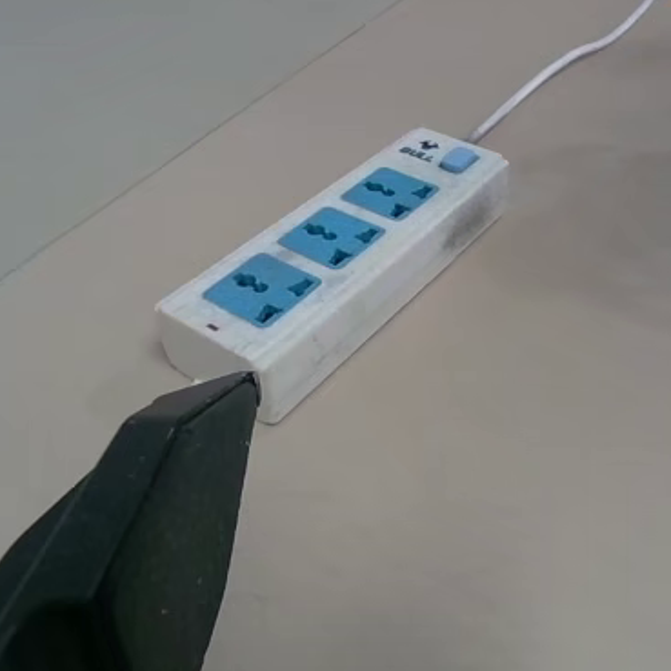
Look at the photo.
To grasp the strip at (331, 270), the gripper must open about 6.2 centimeters.
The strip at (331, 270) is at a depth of 28.1 centimeters.
